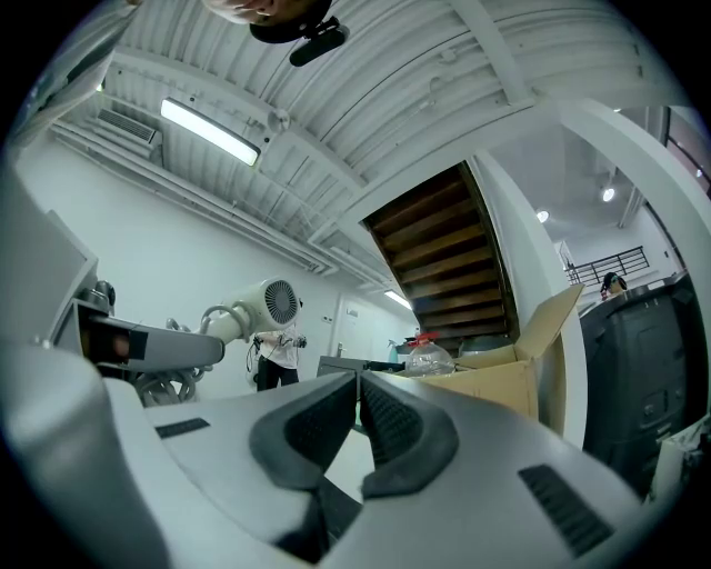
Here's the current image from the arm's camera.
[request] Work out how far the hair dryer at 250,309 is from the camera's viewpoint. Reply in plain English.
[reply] Seen from the camera, the hair dryer at 250,309 lies at a depth of 0.18 m.
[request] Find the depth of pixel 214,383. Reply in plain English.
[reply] Pixel 214,383 sits 1.49 m from the camera.
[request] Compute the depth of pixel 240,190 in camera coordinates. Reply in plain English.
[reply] From the lens, pixel 240,190 is about 1.80 m away.
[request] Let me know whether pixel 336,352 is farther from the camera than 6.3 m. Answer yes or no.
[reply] No.
